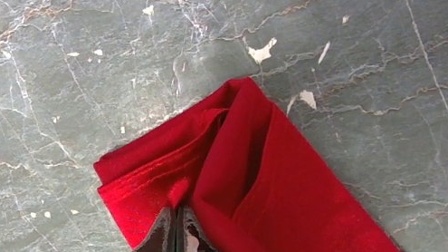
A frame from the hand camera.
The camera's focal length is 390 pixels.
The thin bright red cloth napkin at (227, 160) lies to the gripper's right.
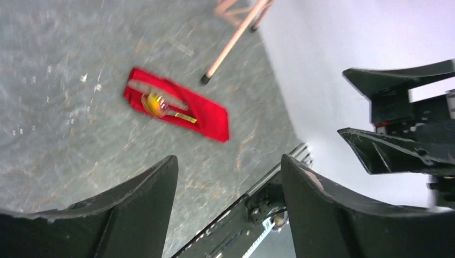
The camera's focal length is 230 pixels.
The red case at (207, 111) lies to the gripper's left.
